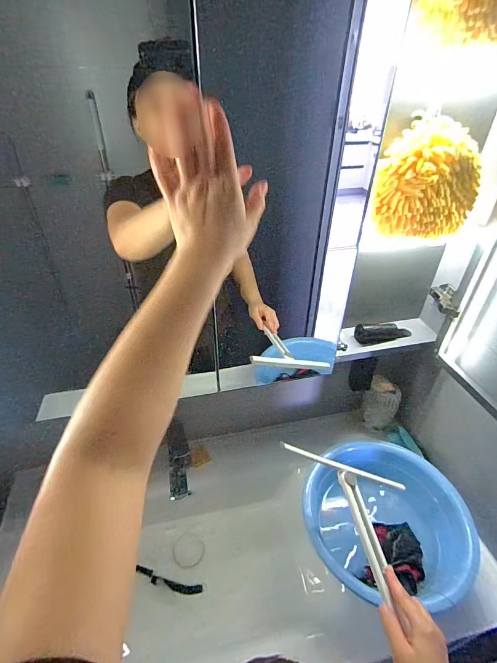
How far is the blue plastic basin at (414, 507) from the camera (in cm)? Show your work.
Endpoints: (306, 527), (476, 528)
Physical size ≈ 34.9 cm
Size in pixels = √((476 - 306)² + (528 - 527)²) = 170 px
Focal length ≈ 340 px
Distance = focal length × physical size / size in pixels = 340 × 34.9 / 170 = 69.8 cm
